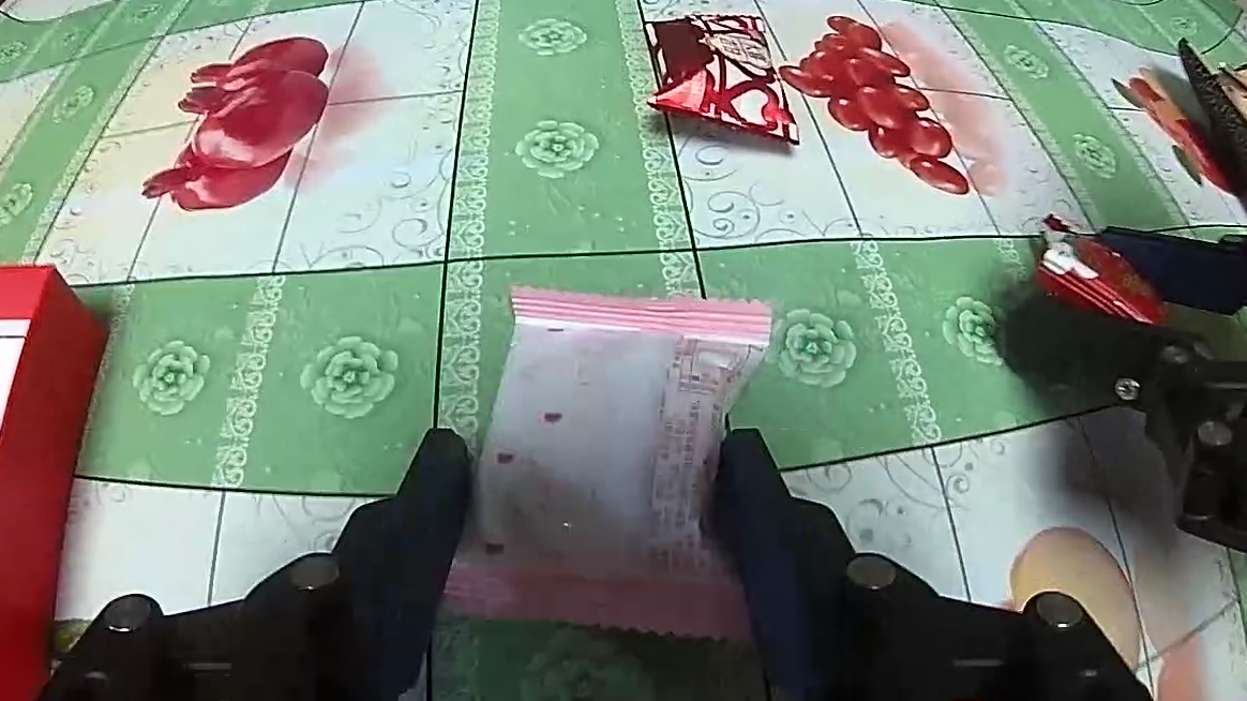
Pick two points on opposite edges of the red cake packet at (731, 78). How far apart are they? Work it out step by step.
Actual span ~ 3.6 cm
Edge pixels: (656, 76), (777, 80)
Span in pixels = sqrt((777 - 656)**2 + (80 - 76)**2) = 121 px
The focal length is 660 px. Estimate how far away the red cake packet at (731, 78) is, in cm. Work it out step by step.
Depth = focal length * actual span / span in pixels = 660 * 3.6 / 121 = 19.6 cm
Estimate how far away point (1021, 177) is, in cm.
18.4
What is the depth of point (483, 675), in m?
0.102
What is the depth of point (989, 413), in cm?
13.3
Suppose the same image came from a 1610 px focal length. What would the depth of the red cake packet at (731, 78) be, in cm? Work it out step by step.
Depth = focal length * actual span / span in pixels = 1610 * 3.6 / 121 = 47.9 cm
